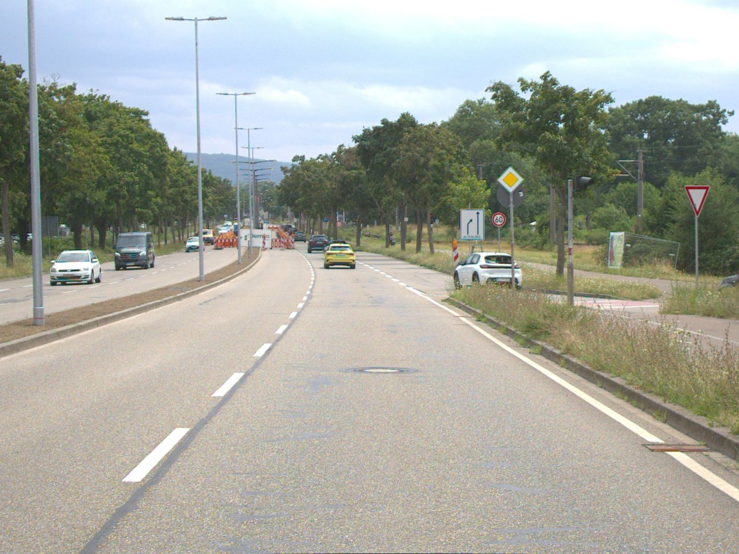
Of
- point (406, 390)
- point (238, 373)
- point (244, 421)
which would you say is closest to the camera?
point (244, 421)

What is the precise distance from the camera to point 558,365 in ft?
67.6

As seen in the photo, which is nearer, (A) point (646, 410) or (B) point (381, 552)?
(B) point (381, 552)

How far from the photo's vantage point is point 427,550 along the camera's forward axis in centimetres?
804

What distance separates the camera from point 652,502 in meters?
9.60

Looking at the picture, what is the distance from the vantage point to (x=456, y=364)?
20.9m

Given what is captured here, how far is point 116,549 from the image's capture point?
806 cm

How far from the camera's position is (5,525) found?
8.66m

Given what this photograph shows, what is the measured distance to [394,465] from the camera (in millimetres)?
11057

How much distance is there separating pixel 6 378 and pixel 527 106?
45.1 meters

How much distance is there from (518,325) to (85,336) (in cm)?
787

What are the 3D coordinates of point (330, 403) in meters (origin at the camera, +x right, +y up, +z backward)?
(-0.38, -1.23, -15.44)

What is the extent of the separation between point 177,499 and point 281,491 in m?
0.74

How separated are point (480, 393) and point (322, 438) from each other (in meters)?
4.34

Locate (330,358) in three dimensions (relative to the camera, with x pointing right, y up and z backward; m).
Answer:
(-0.53, -1.11, -21.79)

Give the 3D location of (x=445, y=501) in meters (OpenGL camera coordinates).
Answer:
(0.45, -1.35, -9.54)

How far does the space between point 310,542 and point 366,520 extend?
2.15 ft

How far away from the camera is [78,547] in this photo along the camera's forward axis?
8.09 meters

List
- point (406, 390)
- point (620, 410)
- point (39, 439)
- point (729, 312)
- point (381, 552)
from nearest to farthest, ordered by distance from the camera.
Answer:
1. point (381, 552)
2. point (39, 439)
3. point (620, 410)
4. point (406, 390)
5. point (729, 312)

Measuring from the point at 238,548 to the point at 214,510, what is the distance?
1056 millimetres

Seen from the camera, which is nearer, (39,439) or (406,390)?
(39,439)

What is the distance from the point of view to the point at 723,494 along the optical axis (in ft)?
32.6
